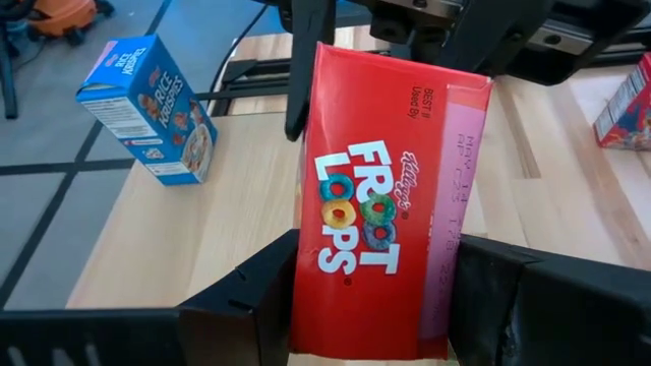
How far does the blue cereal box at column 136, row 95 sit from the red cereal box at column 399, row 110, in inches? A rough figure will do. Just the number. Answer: 9
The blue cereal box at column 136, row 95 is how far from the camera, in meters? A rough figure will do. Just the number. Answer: 0.24
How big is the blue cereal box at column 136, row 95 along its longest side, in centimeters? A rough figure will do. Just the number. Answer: 13
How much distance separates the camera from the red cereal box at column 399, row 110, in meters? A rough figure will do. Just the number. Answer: 0.08
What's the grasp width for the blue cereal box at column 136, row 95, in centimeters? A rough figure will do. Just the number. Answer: 8
